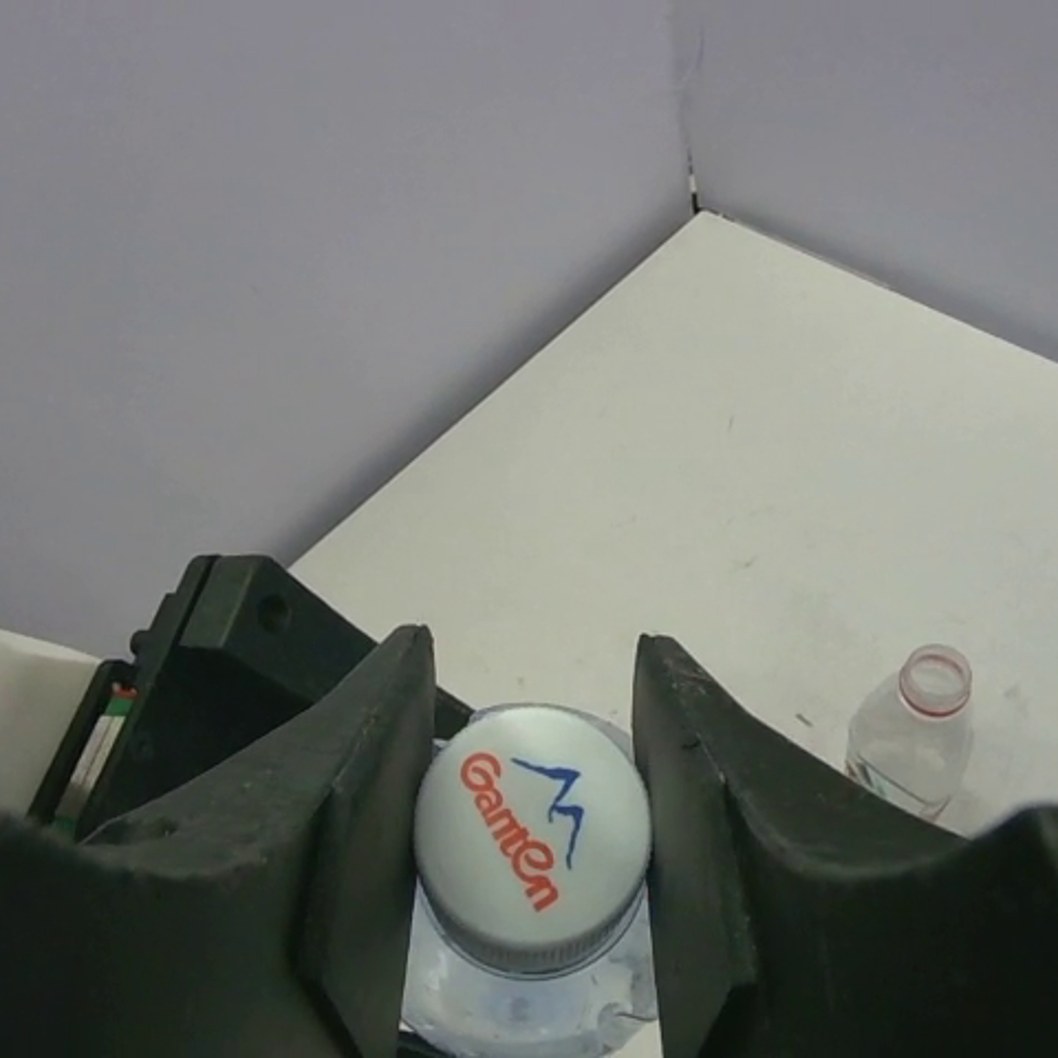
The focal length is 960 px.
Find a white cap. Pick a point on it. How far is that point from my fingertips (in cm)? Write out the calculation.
Where the fingertips would meet: pixel (531, 645), depth: about 14.9 cm
White cap: pixel (534, 799), depth: about 11.7 cm
Forward = object depth - fingertip depth = 11.7 - 14.9 = -3.2 cm
Right of the fingertips: about 0.1 cm
Down from the fingertips: about 1.5 cm
Total distance = sqrt(forward^2 + right^2 + down^2) = sqrt((-3.2)^2 + 0.1^2 + 1.5^2) = 3.5 cm
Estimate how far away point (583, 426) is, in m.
0.80
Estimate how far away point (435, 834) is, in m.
0.12
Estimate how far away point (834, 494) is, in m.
0.71
